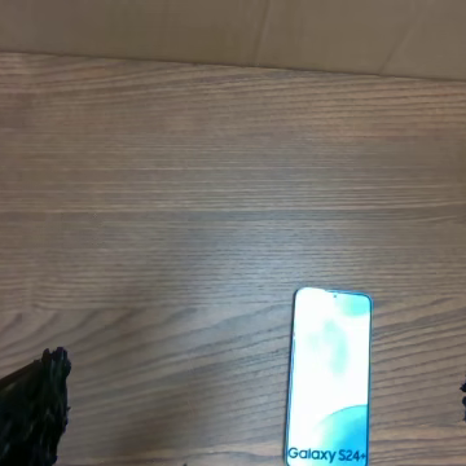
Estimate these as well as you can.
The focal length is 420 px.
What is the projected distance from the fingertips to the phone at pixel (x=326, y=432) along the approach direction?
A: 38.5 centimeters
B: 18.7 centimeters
B
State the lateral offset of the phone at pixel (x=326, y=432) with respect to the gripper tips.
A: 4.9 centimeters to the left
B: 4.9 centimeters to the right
B
